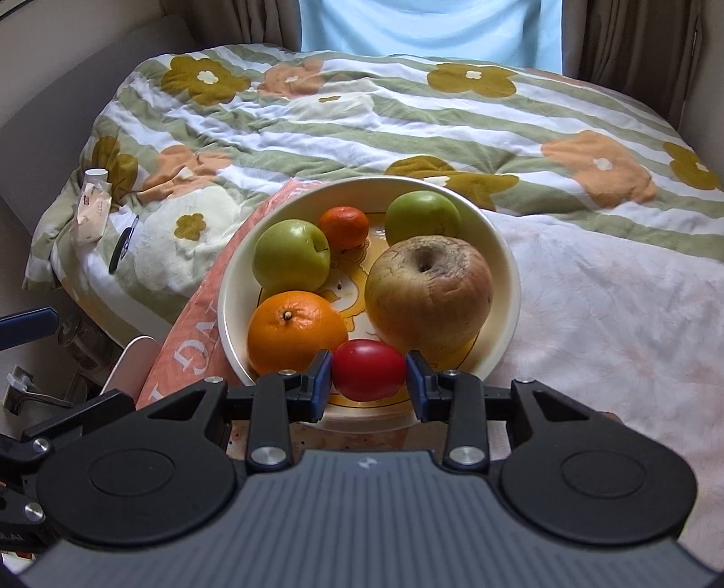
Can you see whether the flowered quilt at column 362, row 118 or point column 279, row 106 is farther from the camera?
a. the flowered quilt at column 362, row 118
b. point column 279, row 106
b.
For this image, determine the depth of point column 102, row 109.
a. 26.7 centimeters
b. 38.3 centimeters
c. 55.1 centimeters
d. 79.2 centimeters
d.
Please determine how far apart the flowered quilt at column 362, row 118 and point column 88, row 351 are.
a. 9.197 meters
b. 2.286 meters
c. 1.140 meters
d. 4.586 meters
c.
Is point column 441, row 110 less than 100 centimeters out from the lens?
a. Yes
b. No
a.
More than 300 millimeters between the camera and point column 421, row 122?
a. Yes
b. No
a.
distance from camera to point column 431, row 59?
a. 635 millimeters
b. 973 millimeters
b.
